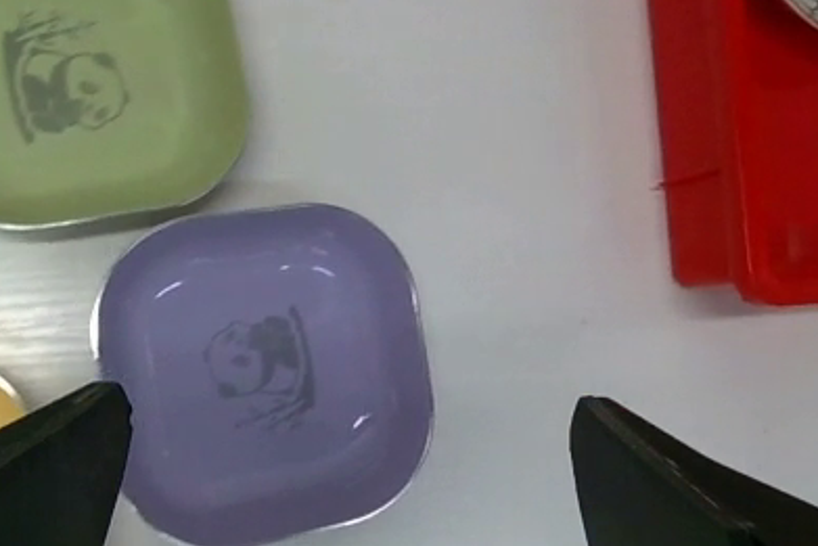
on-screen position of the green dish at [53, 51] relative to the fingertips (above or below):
above
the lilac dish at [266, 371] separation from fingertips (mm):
244
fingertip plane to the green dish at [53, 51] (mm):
240
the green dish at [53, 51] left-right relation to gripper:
left
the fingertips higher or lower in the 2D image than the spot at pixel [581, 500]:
higher
